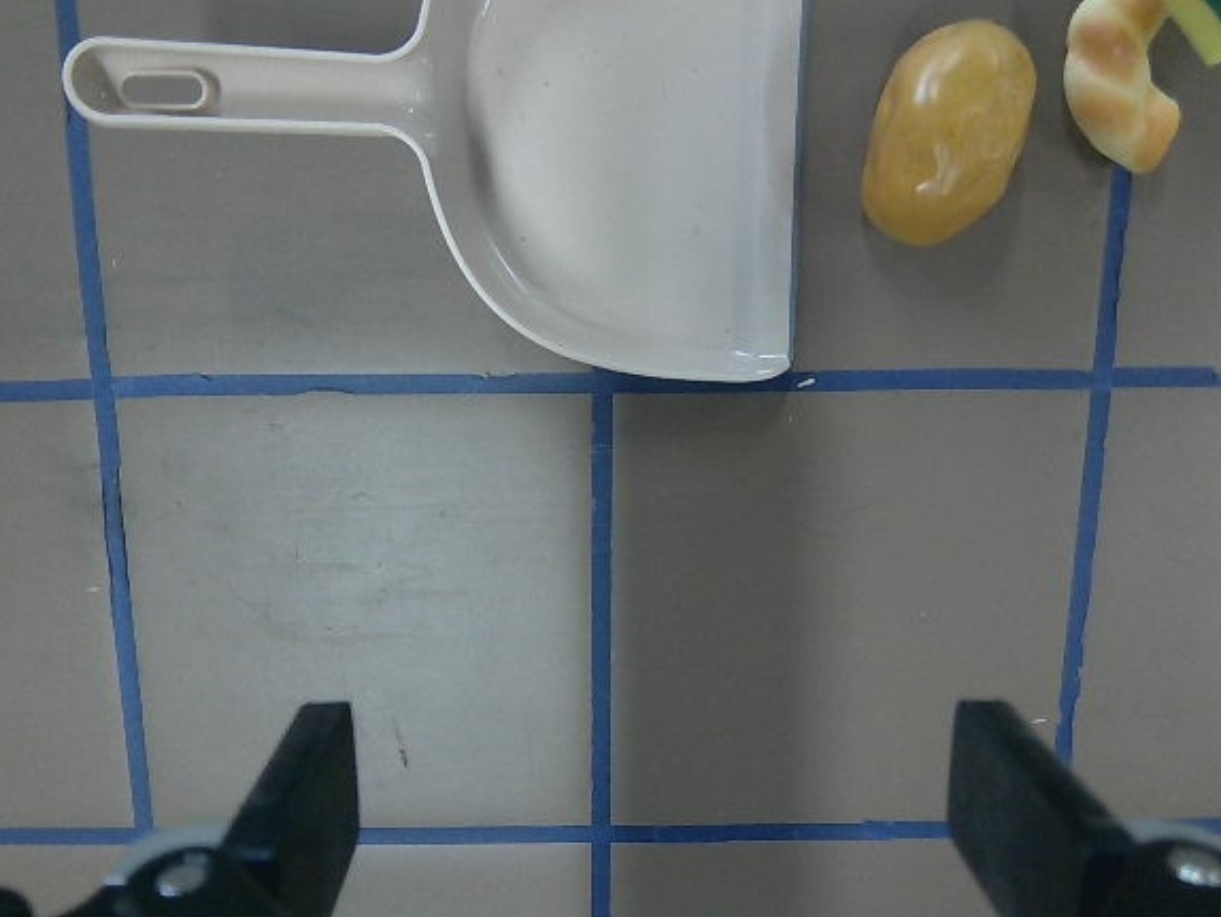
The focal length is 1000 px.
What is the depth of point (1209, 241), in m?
0.467
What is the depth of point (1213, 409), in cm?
48.2
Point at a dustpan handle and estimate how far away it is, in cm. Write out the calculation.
Position in the image: (128, 84)
Edges: (64, 84), (425, 92)
Span in the image = √((425 − 64)² + (92 − 84)²) = 361 px
Actual span ≈ 13.6 cm
Distance = focal length × actual span / span in the image = 1000 × 13.6 / 361 = 37.7 cm
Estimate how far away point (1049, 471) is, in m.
0.487
